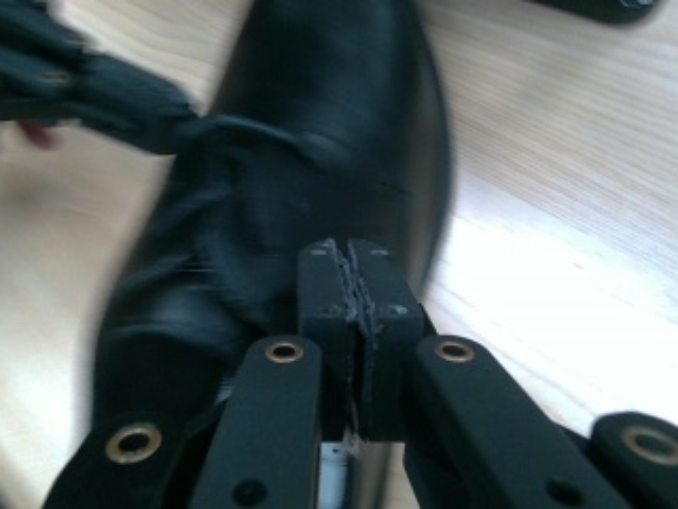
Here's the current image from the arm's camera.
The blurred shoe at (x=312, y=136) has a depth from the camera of 0.148 m.
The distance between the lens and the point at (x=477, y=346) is 0.078 m.
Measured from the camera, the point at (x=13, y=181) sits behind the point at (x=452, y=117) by 0.053 m.
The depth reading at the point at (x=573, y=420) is 0.173 m.
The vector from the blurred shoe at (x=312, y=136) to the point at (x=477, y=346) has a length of 0.093 m.
